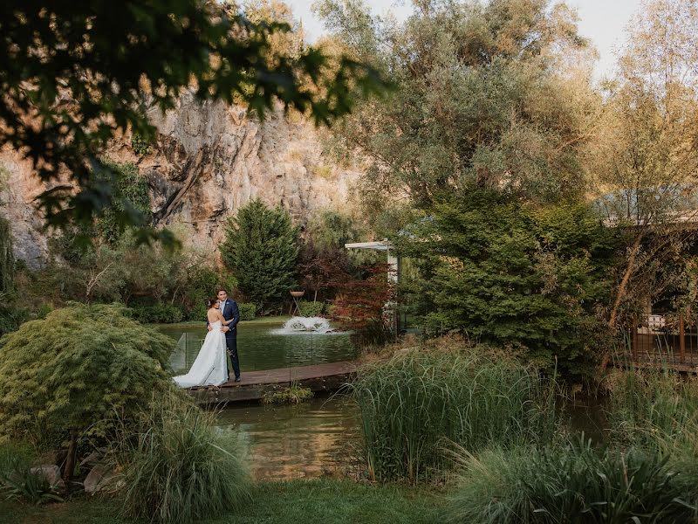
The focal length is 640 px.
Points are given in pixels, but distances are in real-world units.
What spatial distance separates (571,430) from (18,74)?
7974mm

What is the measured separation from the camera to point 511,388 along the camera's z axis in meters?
6.84

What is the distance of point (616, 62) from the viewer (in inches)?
534

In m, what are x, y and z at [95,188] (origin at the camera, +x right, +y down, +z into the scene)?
(-1.07, -0.31, 2.68)

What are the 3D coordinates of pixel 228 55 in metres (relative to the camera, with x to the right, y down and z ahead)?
(-0.48, -0.81, 2.53)

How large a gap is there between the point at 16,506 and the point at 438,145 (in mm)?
13036

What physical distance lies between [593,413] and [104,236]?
2491 centimetres

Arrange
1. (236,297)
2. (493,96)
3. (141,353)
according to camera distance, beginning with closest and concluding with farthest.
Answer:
1. (141,353)
2. (493,96)
3. (236,297)

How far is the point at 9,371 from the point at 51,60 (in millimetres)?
5265

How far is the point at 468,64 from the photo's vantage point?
19.2m

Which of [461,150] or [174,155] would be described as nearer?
[461,150]

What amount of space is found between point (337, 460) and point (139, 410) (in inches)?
101

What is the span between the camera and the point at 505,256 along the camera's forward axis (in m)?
13.1

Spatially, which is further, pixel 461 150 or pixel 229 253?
pixel 229 253

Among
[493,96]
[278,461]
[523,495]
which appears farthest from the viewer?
[493,96]

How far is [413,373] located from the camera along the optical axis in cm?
702

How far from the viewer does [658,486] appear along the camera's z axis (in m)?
4.36

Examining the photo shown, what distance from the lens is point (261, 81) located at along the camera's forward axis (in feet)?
8.03

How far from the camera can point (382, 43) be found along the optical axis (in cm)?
1823

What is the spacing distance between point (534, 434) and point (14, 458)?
18.2 ft

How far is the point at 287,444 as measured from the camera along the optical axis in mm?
9047

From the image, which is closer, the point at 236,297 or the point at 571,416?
the point at 571,416

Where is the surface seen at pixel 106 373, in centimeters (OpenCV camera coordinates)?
(-247, 113, 649)
